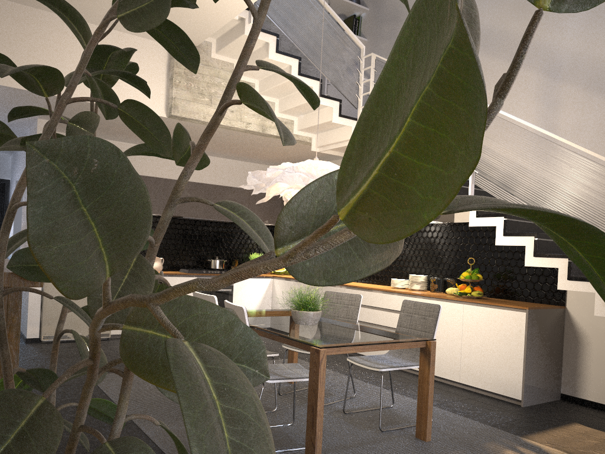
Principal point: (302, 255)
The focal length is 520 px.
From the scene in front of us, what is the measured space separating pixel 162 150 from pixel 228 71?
18.1 feet

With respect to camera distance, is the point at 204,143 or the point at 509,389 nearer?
the point at 204,143

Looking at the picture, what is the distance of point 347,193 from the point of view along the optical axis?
1.37ft

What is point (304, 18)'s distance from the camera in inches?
223

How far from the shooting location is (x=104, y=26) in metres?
1.05

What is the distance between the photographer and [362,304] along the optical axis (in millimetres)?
6515

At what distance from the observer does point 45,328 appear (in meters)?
6.39

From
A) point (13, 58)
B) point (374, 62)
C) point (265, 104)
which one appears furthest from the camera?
point (374, 62)

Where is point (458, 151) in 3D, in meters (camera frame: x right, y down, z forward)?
(0.09, -0.06, 0.30)

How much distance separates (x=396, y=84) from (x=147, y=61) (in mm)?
6088

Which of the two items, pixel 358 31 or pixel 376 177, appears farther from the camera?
pixel 358 31

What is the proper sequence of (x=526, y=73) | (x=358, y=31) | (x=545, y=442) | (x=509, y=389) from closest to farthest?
(x=545, y=442) < (x=509, y=389) < (x=526, y=73) < (x=358, y=31)

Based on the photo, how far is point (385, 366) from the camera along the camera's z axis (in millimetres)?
3858

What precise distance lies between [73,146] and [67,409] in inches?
161

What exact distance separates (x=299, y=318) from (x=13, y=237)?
2933mm

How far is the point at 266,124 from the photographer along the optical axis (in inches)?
255

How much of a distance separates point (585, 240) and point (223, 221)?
8092 mm

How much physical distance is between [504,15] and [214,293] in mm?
5152

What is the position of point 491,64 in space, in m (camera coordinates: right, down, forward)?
(2.09, -2.12, 5.79)

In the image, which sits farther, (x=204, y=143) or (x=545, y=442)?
(x=545, y=442)

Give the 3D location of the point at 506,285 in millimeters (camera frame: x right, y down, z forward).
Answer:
(2145, 315, 5498)

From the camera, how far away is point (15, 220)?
8.38 metres

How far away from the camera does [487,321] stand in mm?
4986
